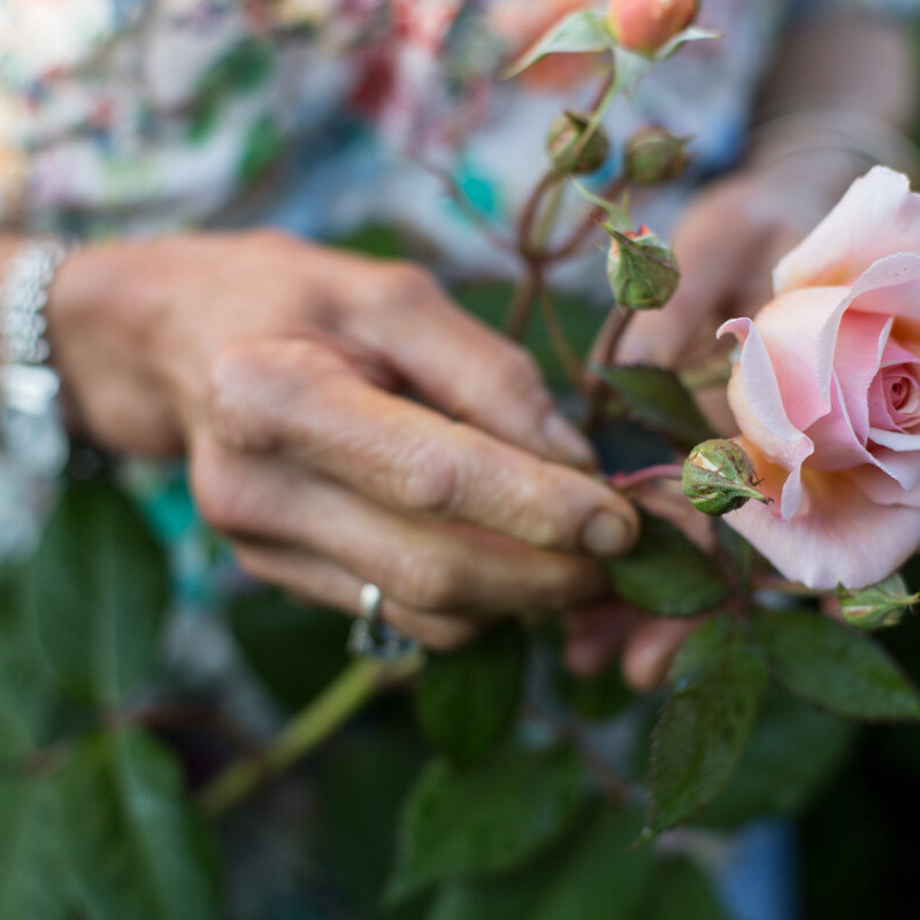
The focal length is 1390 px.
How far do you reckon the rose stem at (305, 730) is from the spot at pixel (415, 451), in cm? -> around 14.3 cm
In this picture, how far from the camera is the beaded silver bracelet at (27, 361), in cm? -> around 38.9 cm
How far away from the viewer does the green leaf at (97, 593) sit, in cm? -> around 38.2 cm
